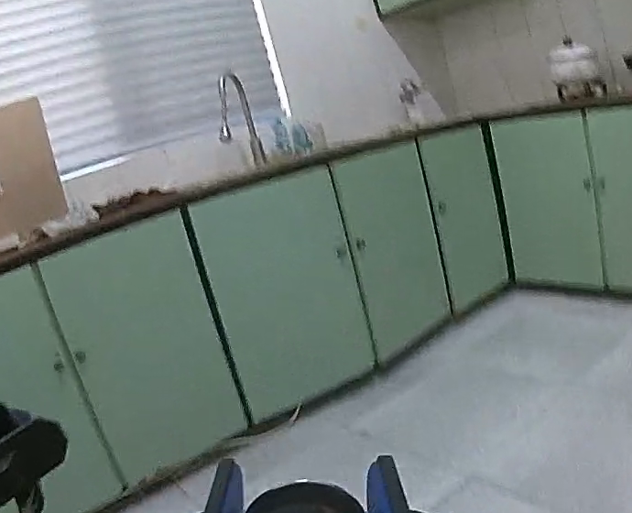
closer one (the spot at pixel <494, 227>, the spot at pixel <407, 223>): the spot at pixel <407, 223>
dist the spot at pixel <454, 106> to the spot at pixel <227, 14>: 4.6 feet
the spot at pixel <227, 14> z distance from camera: 7.2 feet
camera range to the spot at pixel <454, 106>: 9.8 feet
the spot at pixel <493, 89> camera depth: 9.2 feet
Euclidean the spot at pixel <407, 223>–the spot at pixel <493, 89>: 4.2 feet
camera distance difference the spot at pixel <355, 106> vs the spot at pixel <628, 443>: 4.6 feet
